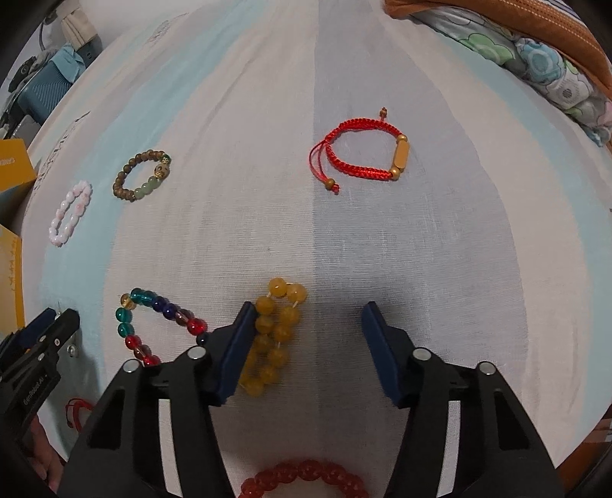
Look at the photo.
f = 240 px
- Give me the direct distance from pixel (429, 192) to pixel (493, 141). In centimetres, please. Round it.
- Approximately 13 centimeters
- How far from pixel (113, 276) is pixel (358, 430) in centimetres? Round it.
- Approximately 18 centimeters
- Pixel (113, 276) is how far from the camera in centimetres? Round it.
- Approximately 12 centimeters
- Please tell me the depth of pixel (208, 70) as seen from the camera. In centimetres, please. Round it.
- Approximately 23 centimeters
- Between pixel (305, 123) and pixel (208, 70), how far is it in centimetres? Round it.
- Approximately 21 centimeters
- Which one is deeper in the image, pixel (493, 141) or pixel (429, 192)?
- Pixel (493, 141)
